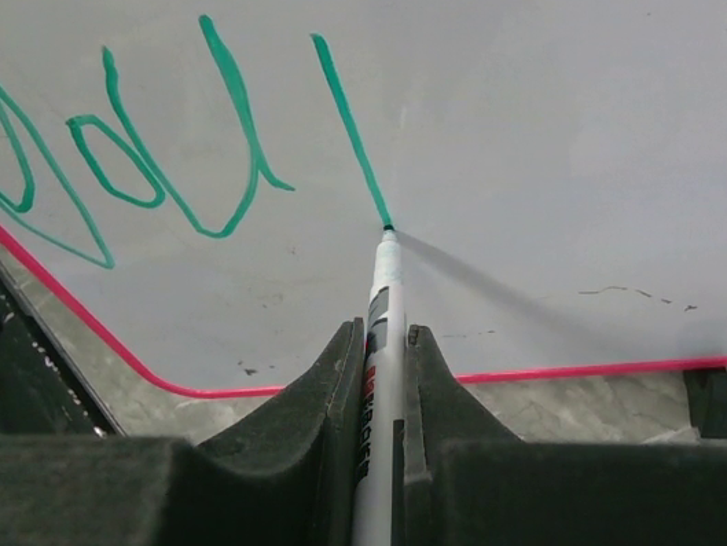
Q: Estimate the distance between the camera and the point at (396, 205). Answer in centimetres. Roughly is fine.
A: 18 cm
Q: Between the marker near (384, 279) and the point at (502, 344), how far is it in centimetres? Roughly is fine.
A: 9 cm
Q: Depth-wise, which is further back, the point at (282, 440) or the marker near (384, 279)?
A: the marker near (384, 279)
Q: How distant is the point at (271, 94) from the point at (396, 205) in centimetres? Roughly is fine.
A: 5 cm
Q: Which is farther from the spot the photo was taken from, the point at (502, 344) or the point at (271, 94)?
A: the point at (502, 344)
